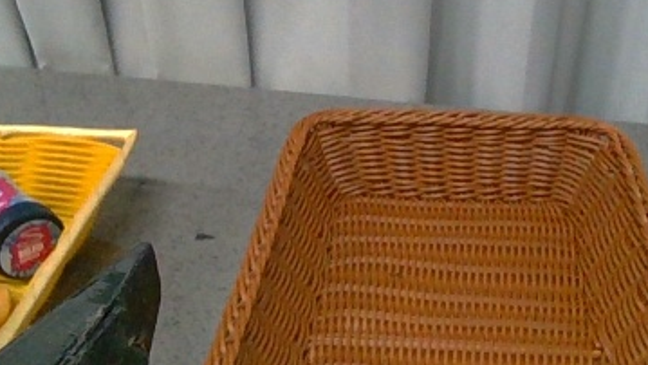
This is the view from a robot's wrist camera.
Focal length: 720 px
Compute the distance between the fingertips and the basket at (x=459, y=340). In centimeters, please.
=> 34.5 centimeters
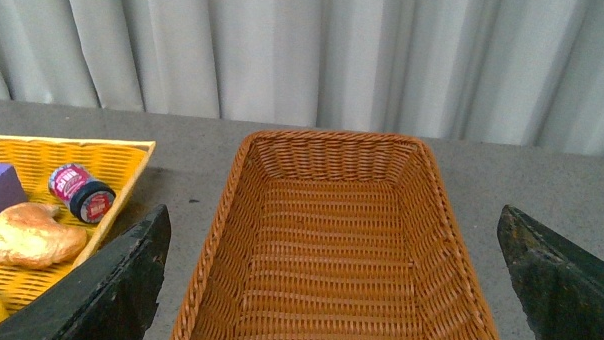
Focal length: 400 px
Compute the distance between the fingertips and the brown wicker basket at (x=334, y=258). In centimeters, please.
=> 34.5 centimeters
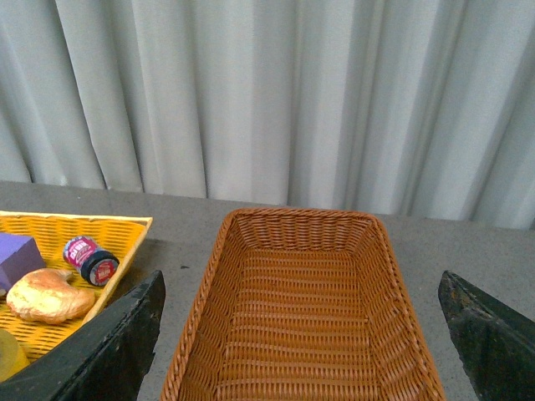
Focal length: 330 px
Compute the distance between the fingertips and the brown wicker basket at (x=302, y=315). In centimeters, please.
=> 34.5 centimeters
